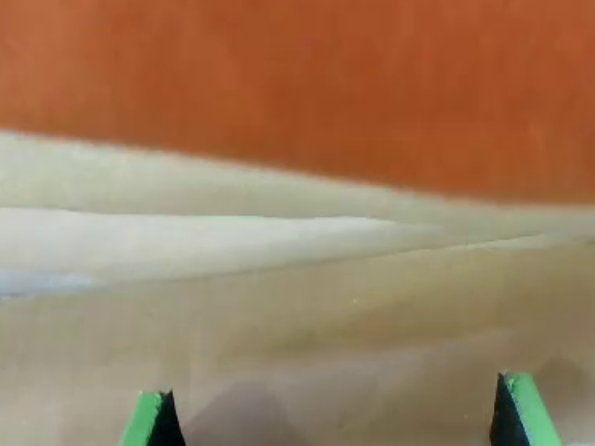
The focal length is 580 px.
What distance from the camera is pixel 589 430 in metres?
0.24

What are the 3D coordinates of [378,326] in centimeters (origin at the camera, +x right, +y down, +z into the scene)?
(4.2, 5.4, 29.6)

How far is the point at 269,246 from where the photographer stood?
345mm

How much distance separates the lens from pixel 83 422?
0.27 m

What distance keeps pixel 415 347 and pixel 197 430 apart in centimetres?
11.6

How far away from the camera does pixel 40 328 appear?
1.046 feet

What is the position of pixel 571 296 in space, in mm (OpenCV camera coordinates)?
(152, 40, 295)

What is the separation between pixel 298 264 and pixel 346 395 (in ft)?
0.30

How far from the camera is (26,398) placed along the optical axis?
28.3 centimetres

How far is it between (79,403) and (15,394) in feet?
0.14

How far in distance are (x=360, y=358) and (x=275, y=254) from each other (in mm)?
87

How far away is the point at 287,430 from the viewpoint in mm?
260

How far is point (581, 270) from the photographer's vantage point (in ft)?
1.00

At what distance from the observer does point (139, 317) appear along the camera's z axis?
0.32 m

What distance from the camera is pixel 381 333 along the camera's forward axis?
293 millimetres

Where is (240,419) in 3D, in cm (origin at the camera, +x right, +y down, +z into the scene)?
(-2.7, 9.4, 26.6)

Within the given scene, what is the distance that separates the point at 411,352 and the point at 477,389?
39mm
